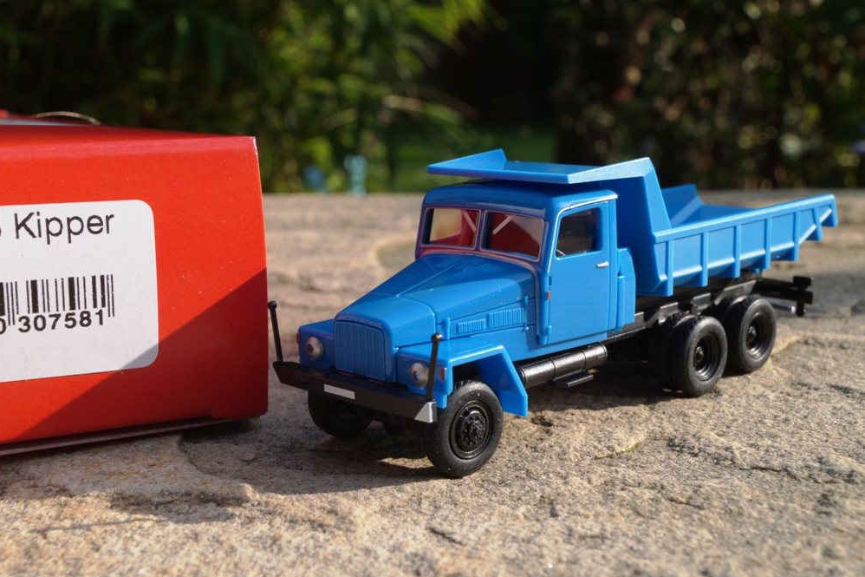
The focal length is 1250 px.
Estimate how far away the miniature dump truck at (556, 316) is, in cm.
17.2
